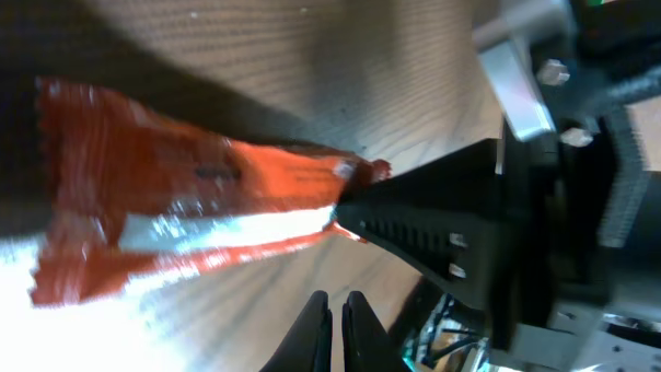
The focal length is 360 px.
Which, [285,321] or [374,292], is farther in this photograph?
[374,292]

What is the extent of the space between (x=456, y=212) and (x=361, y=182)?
58 mm

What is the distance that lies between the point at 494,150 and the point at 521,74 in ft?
0.191

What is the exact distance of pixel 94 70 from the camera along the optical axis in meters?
0.089

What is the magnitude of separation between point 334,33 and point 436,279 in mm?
123

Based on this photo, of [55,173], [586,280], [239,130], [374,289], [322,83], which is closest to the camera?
[55,173]

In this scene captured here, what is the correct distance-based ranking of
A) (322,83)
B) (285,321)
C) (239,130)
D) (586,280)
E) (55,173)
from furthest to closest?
(285,321) → (322,83) → (239,130) → (586,280) → (55,173)

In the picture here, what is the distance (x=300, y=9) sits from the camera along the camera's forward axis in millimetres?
141

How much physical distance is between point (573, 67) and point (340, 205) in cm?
10.8

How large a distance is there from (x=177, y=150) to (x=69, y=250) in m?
0.035

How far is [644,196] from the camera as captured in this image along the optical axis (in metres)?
0.123

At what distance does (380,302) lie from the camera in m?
0.339

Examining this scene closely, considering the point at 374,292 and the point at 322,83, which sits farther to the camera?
the point at 374,292

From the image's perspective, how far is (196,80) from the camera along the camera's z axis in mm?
113

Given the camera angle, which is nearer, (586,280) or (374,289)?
(586,280)

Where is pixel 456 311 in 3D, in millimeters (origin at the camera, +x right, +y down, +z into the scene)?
(157, 156, 439)

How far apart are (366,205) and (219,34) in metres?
0.091

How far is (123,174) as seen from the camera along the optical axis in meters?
0.085

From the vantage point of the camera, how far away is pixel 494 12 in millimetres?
90

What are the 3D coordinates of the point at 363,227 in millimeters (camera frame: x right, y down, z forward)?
(16, 20, 171)

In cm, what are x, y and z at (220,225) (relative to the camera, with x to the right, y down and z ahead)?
(-3.4, 1.2, 11.1)

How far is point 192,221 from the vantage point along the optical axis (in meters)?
0.100

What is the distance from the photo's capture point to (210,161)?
10.7 centimetres
